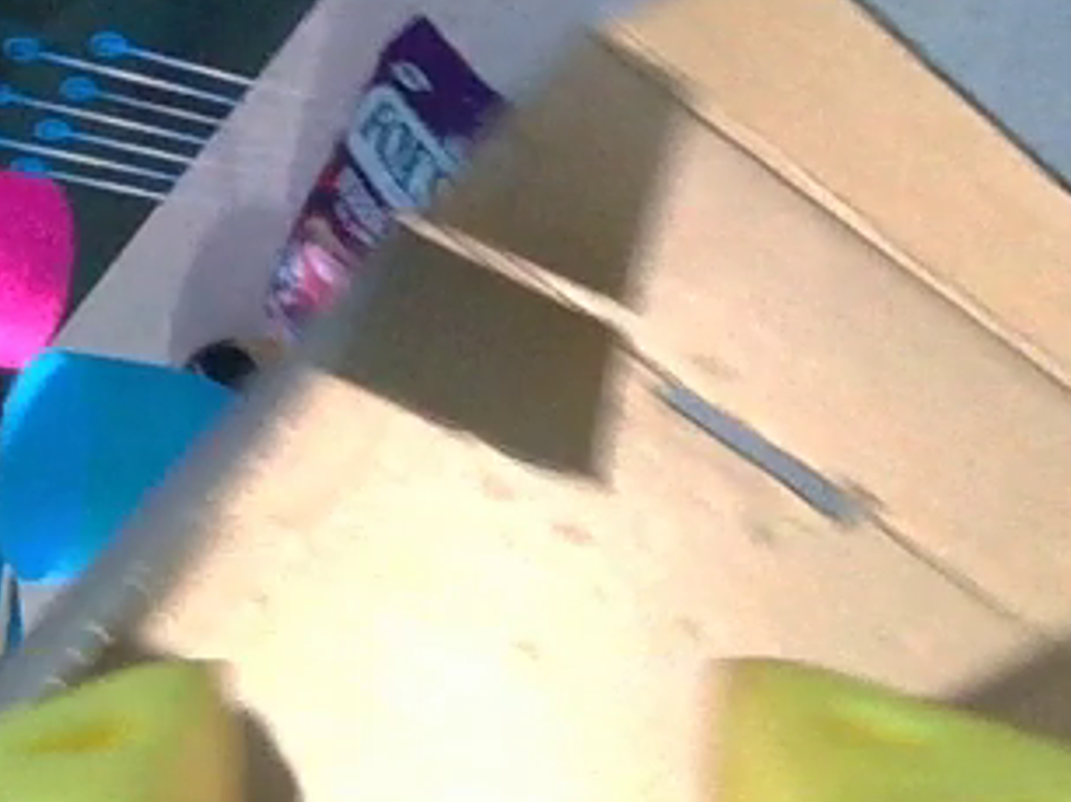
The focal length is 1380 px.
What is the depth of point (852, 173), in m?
0.176
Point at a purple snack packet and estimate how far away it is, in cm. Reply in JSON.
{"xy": [425, 110], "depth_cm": 58.2}
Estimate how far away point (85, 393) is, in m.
0.476
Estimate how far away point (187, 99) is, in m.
0.750
